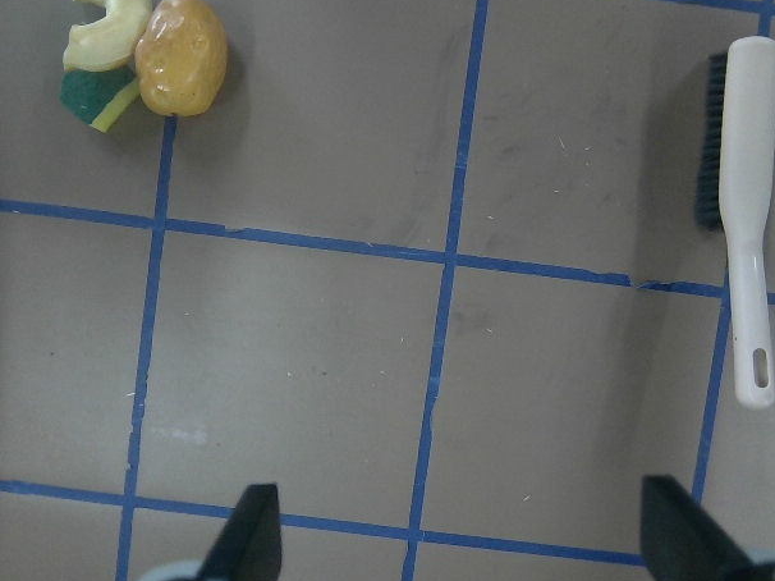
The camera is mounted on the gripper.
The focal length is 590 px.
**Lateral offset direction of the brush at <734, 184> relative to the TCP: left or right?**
right

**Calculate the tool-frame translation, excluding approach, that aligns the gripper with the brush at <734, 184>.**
right: 8.9 inches, up: 3.9 inches

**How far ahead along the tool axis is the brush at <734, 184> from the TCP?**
11.6 inches

